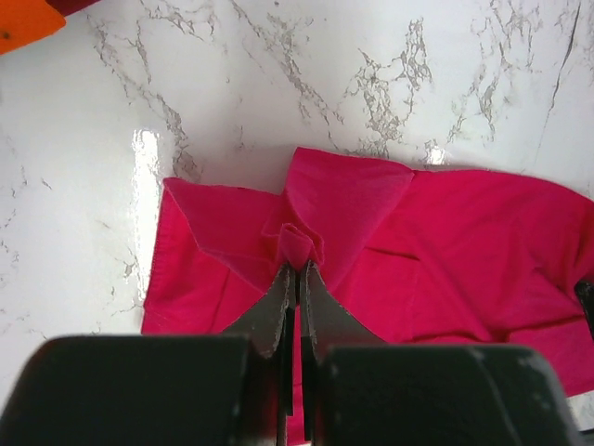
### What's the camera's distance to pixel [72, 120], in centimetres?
24.2

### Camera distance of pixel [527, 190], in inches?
14.0

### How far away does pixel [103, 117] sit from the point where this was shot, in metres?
0.246

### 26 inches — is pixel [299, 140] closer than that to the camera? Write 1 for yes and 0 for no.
1

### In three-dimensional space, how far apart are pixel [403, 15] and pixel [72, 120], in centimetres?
25.0

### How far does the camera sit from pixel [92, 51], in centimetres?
23.3

